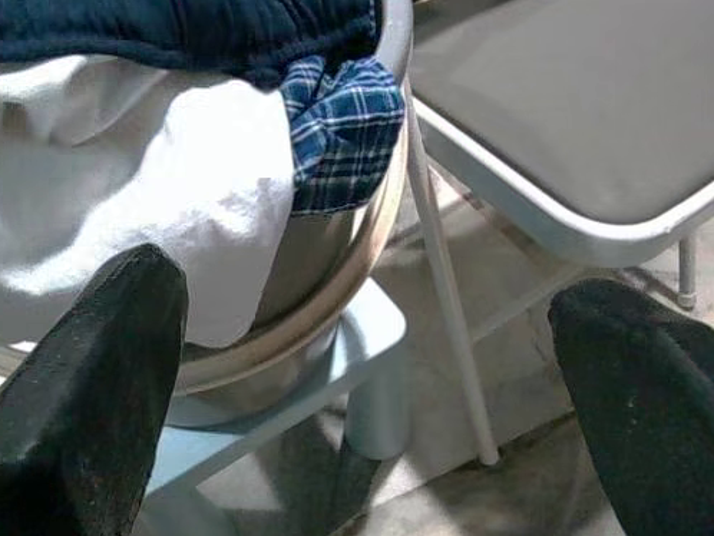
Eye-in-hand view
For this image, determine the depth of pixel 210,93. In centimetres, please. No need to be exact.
24 centimetres

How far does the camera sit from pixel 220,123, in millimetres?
236 millimetres

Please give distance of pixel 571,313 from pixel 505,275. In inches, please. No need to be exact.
33 inches

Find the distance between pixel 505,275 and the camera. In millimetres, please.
921 millimetres

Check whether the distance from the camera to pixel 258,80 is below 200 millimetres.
No

